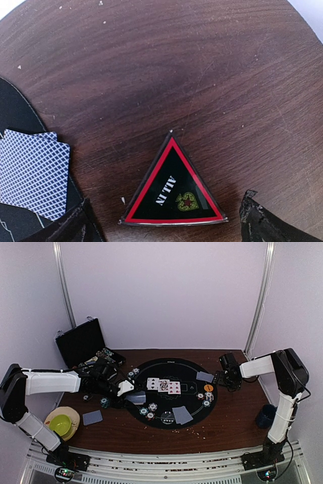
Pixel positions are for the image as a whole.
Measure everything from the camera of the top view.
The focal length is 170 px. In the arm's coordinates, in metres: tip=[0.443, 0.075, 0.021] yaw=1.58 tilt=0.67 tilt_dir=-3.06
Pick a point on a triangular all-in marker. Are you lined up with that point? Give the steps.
Triangular all-in marker: at (171, 186)
Spot straight below the gripper: (166, 211)
Error right in the image ≈ 0.003 m
Error up in the image ≈ 0.016 m
Image right, in the arm's axes = (cos(yaw), sin(yaw)) = (cos(1.58), sin(1.58)) = (-0.009, 1.000)
Image up, in the arm's axes = (-sin(yaw), cos(yaw)) = (-1.000, -0.009)
Move = error right × image right + error up × image up = 0.003 × (-0.009, 1.000) + 0.016 × (-1.000, -0.009) = (-0.016, 0.003) m
Goal = tip + move = (0.443, 0.075) + (-0.016, 0.003) = (0.427, 0.078) m
Distance to move = √((-0.016)² + 0.003²) = 0.016 m
Lined up (within 0.02 m)? 0.016 < 0.02, so yes
